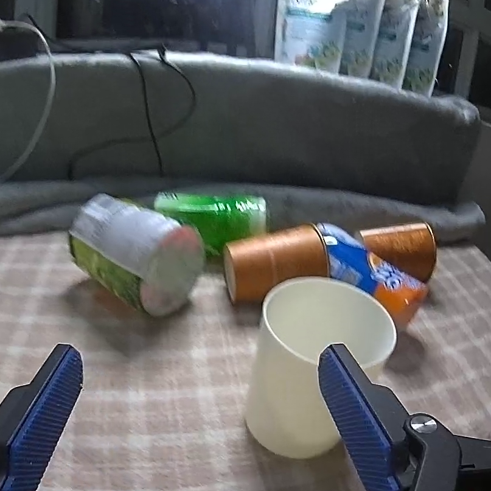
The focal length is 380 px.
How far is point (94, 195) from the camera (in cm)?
42.5
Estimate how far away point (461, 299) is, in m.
0.36
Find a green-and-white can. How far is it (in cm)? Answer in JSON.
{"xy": [139, 252], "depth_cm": 27.4}
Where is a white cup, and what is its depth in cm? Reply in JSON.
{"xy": [307, 316], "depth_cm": 22.1}
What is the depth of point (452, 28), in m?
1.05
